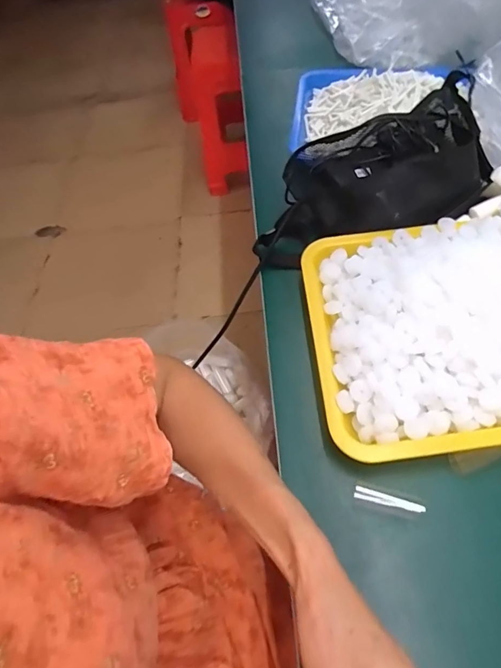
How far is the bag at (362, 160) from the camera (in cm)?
52.8
